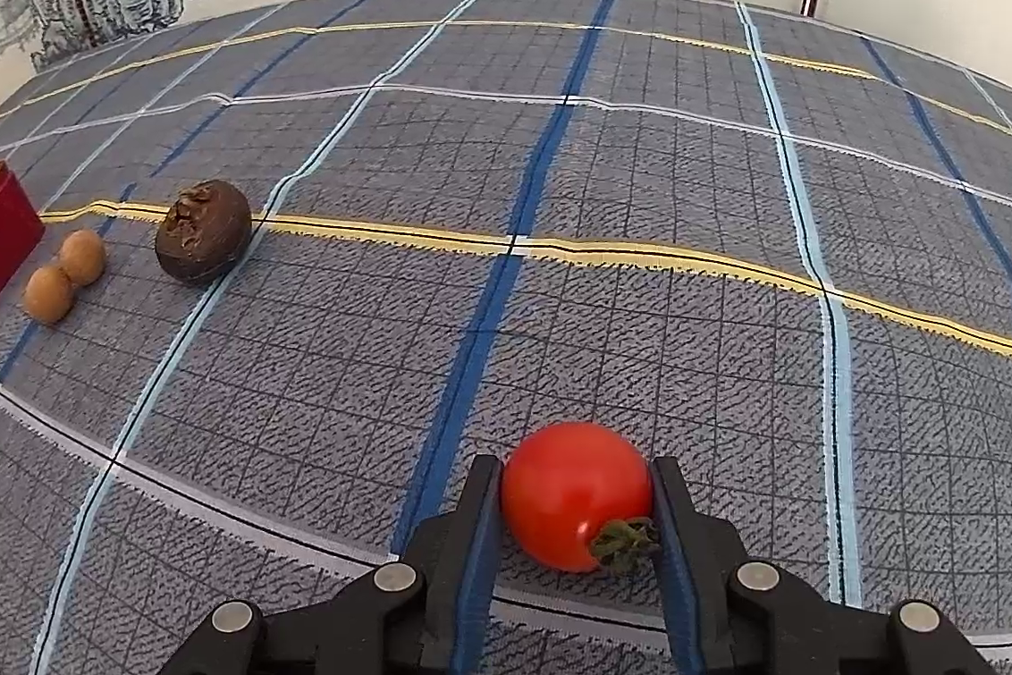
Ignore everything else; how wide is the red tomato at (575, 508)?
1.2 in
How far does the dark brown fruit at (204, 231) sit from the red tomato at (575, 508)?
6.3 in
